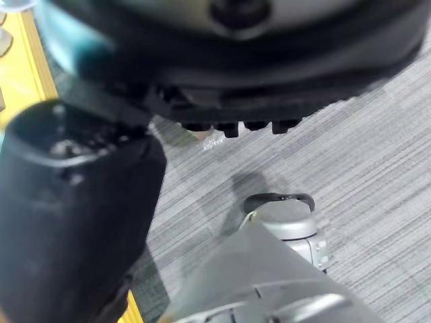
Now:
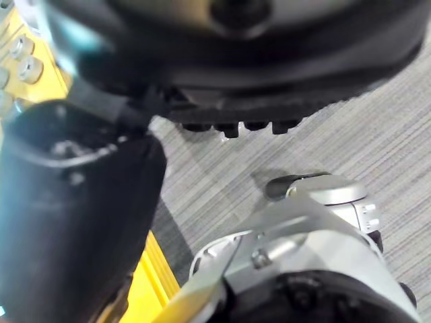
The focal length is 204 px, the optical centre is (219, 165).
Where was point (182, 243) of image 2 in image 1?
[146, 254]
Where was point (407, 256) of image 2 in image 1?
[374, 286]
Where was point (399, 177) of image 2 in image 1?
[374, 207]
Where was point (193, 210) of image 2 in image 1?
[164, 219]
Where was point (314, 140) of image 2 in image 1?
[297, 160]
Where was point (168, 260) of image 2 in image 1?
hidden
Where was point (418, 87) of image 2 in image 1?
[400, 121]
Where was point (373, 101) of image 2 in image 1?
[357, 129]
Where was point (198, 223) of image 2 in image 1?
[167, 234]
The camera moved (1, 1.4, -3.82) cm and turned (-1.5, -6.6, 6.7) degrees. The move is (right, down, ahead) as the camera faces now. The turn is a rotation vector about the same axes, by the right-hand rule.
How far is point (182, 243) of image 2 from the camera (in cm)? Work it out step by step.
Same point in image 1: (146, 254)
Lens distortion: small
Without the rotation = (146, 254) rotated by (1.5, 6.6, -6.7) degrees = (182, 251)
Shift in y = 251 - 243 = 8 px, too small to triangulate
Depth by eye ≈ 71.2 cm
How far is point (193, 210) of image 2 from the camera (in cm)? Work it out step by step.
Same point in image 1: (164, 219)
Lens distortion: small
Without the rotation = (164, 219) rotated by (1.5, 6.6, -6.7) degrees = (195, 217)
Shift in y = 217 - 210 = 7 px, too small to triangulate
Depth by eye ≈ 71.9 cm
